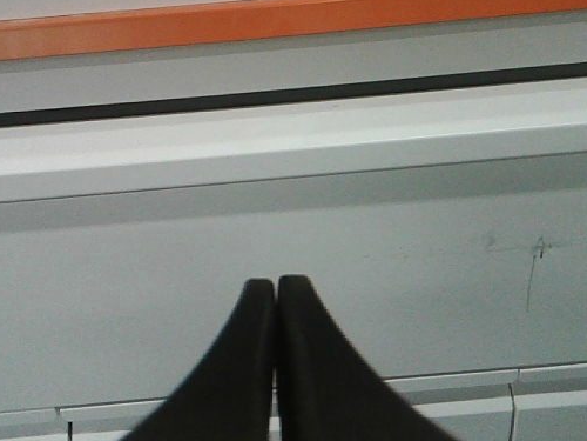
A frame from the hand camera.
to point at the orange bar how must the gripper move in left right and up down
Roughly is fine.
=> 1cm to the right, 3cm up
How far ahead of the fingertips is the orange bar, measured along the gripper's pointing direction? Roughly is fine.
=> approx. 27cm
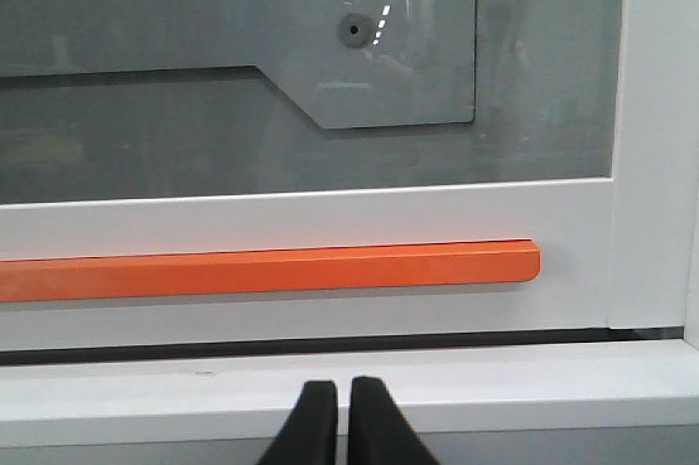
How far ahead of the fingertips is the white upright frame post, measured along the gripper's pointing direction? Roughly is fine.
=> approx. 30cm
